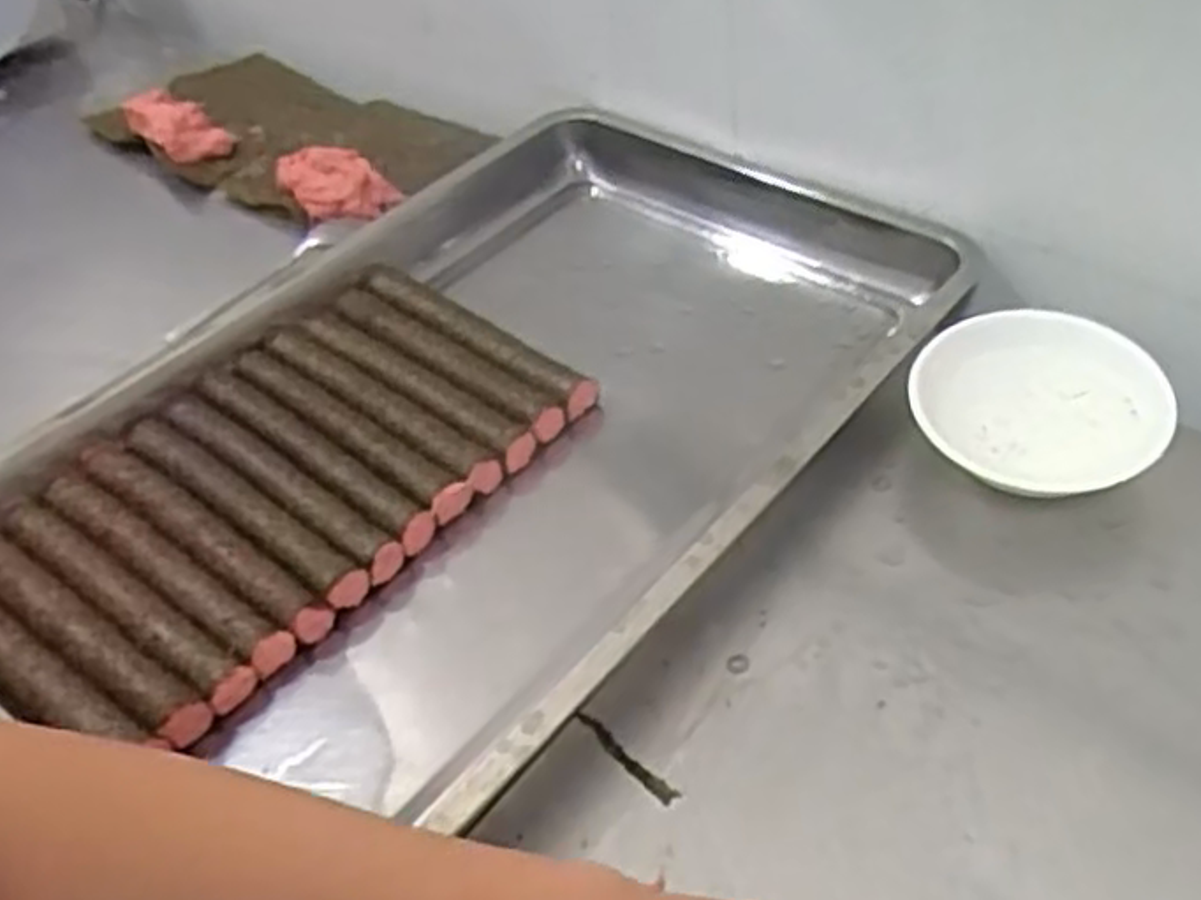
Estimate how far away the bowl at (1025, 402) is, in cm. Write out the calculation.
Endpoints: (908, 402), (1177, 402)
Actual size ≈ 15.6 cm
Apparent size = 1177 - 908 = 269 px
Focal length ≈ 1130 px
Distance = focal length × actual size / apparent size = 1130 × 15.6 / 269 = 65.5 cm
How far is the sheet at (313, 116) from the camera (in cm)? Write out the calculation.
Endpoints: (86, 118), (492, 142)
Actual size ≈ 35.2 cm
Apparent size = √((492 - 86)² + (142 - 118)²) = 407 px
Distance = focal length × actual size / apparent size = 1130 × 35.2 / 407 = 97.7 cm
